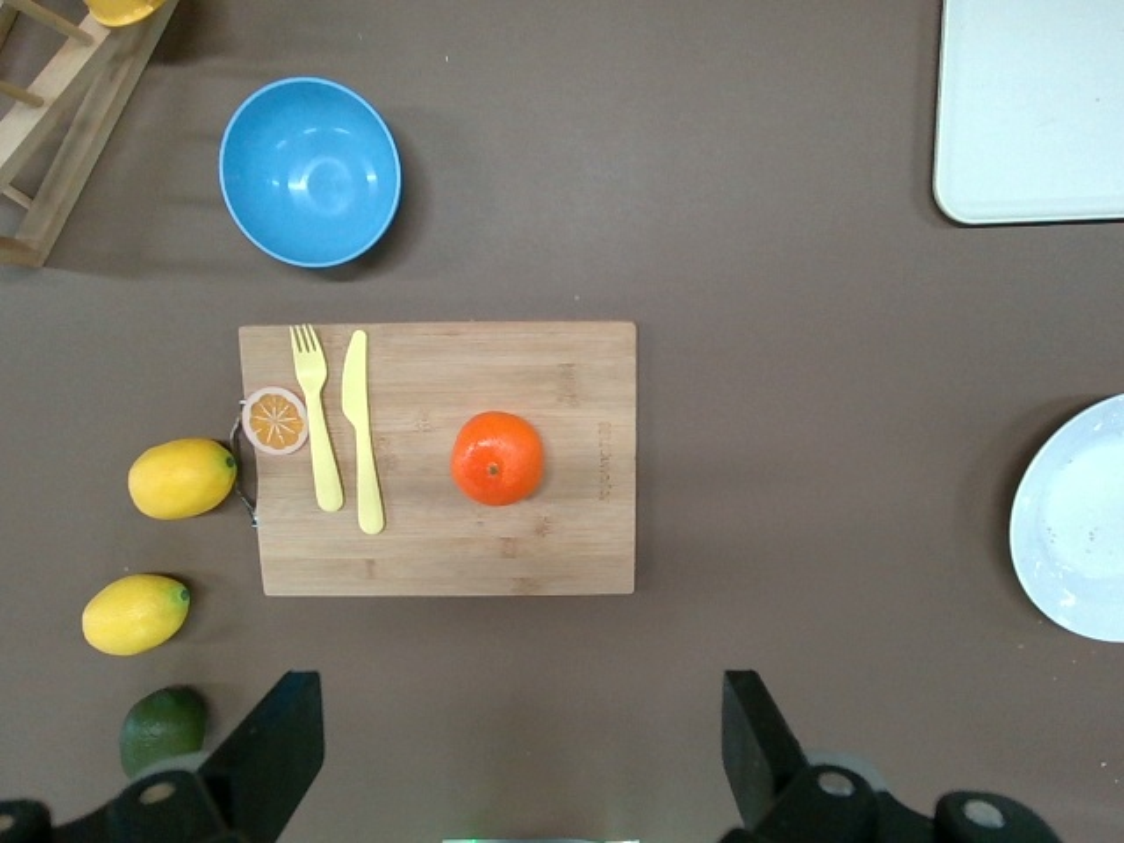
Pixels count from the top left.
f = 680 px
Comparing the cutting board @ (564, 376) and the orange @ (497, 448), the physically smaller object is the orange.
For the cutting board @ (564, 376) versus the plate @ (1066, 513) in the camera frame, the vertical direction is up.
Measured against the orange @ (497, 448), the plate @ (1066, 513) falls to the right in the image.
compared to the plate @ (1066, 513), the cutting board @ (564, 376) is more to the left in this shot.
